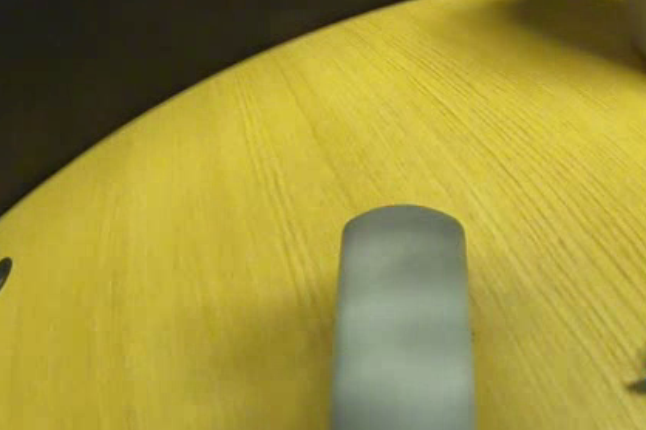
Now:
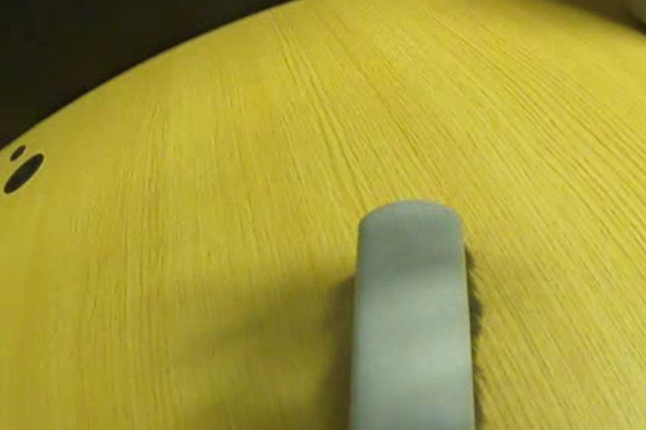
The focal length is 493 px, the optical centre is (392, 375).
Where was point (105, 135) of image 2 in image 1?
[77, 234]
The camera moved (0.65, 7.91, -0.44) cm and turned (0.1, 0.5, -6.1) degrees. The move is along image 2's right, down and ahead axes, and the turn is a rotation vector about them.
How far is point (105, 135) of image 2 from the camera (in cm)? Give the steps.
In image 1: (77, 234)
Lens distortion: too large to triangulate
Estimated depth ≈ 31.8 cm
